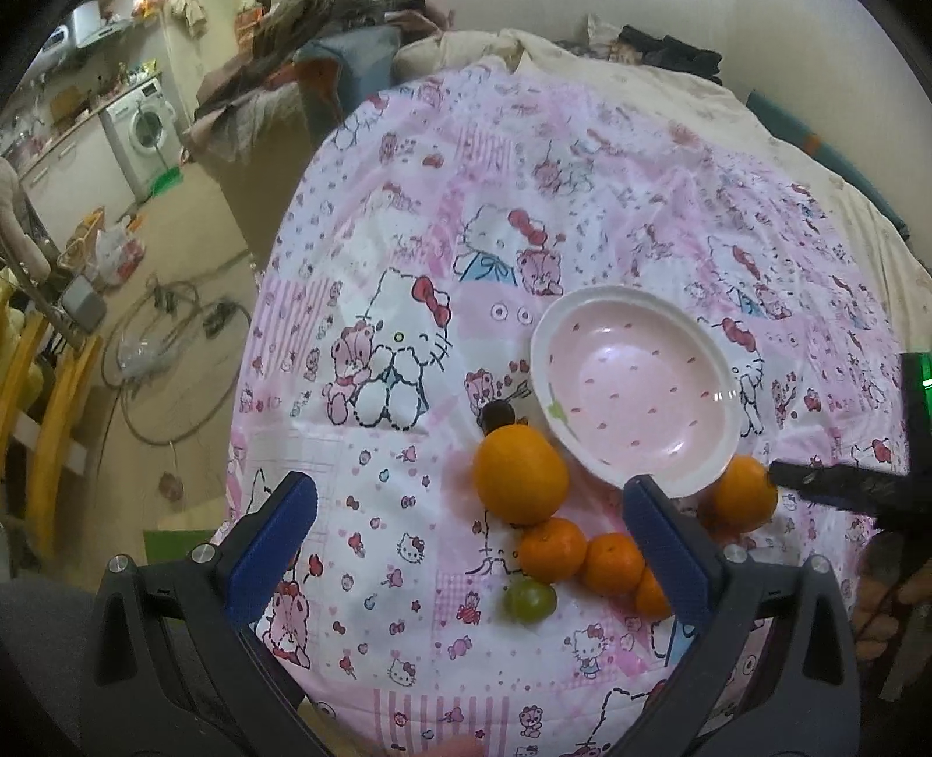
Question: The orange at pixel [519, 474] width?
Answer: 2.1 inches

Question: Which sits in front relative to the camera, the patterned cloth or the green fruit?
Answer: the green fruit

